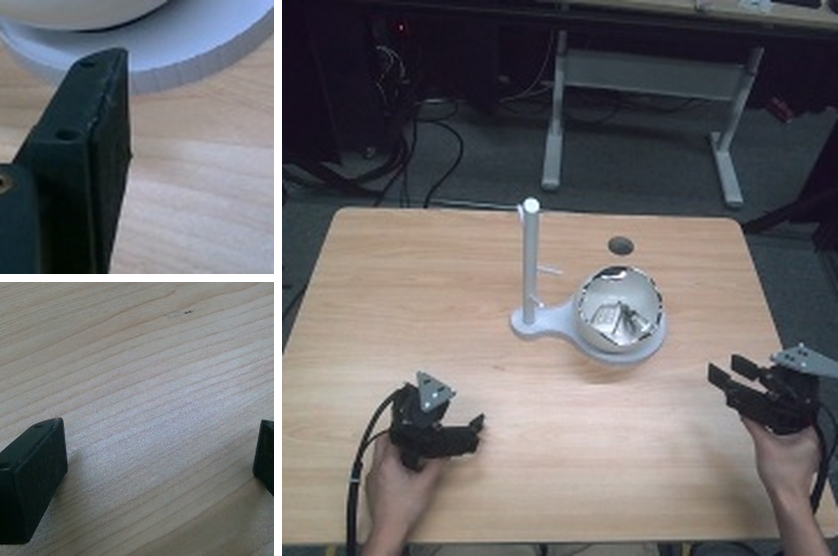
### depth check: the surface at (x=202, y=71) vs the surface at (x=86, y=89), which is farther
I'd go with the surface at (x=202, y=71).

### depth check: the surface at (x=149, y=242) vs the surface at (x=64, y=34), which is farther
I'd go with the surface at (x=64, y=34).

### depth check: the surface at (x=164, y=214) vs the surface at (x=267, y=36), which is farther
I'd go with the surface at (x=267, y=36).

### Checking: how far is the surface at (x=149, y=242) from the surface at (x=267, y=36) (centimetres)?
approx 11.0 centimeters

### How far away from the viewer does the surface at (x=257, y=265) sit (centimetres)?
The surface at (x=257, y=265) sits about 19.3 centimeters away.

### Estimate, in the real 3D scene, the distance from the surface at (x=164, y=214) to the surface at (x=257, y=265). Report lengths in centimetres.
That's roughly 4.0 centimeters.

